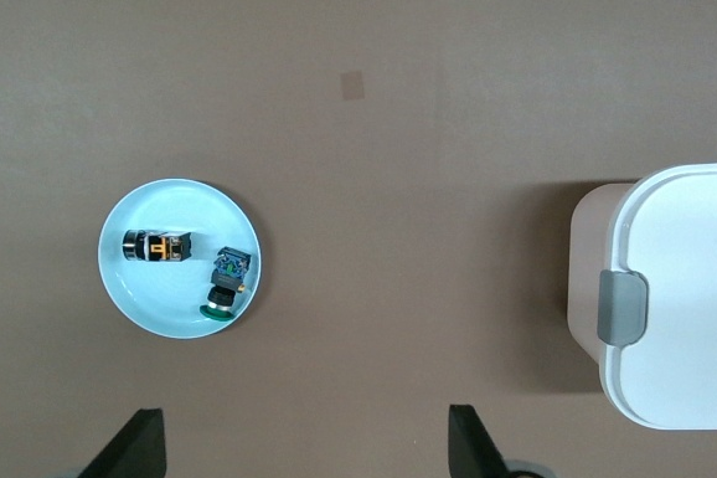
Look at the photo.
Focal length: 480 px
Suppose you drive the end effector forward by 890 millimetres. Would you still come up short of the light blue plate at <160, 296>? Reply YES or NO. NO
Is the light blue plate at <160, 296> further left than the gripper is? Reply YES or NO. YES
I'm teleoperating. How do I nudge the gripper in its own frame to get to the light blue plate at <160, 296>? left by 201 millimetres, then down by 46 millimetres, then forward by 397 millimetres
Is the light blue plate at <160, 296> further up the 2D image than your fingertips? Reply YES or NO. YES
